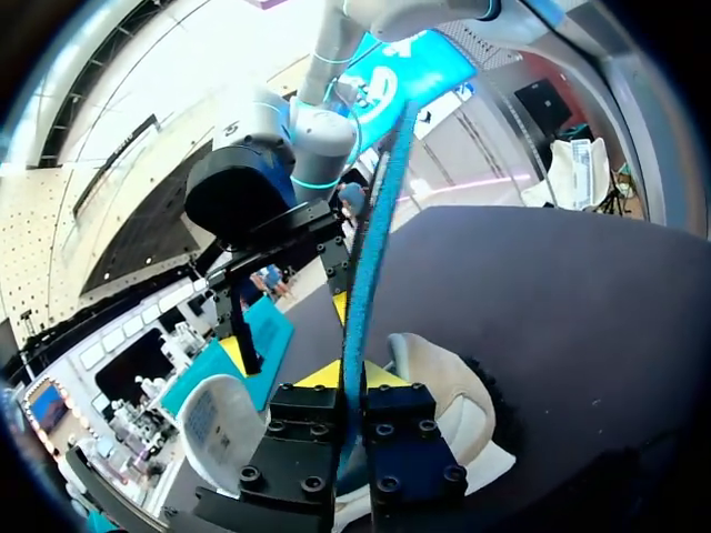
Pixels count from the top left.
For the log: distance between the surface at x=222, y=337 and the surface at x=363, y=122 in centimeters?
145.5 cm
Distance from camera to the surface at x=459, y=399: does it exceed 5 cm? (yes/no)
yes
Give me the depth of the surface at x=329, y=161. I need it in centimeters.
30.0 cm
